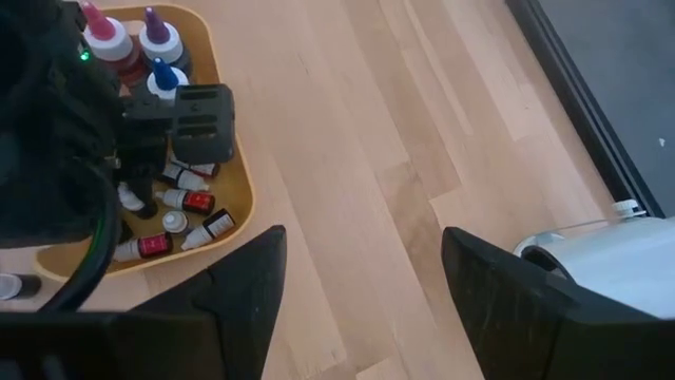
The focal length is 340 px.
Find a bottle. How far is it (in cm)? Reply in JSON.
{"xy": [218, 222], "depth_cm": 29.8}
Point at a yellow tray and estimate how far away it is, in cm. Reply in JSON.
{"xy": [57, 259], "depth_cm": 22.7}
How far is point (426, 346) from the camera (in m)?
0.329
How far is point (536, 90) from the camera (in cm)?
44.8
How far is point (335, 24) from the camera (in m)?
0.408
